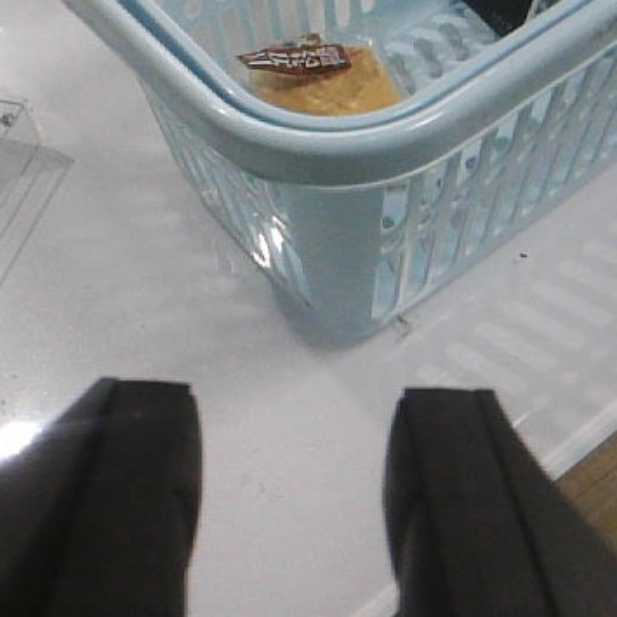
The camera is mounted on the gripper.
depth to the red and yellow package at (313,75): 45.9 cm
